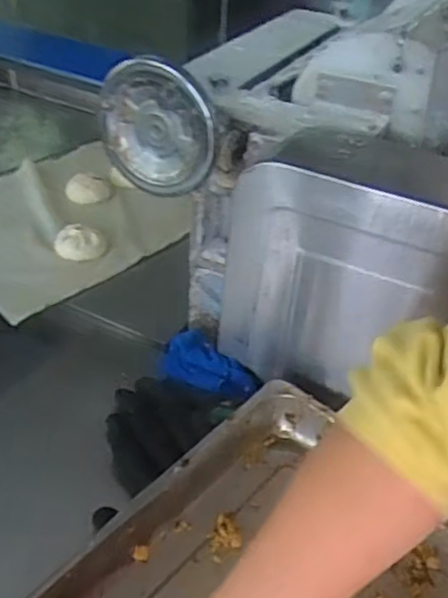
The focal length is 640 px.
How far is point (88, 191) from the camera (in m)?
1.143
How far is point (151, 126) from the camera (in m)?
0.683
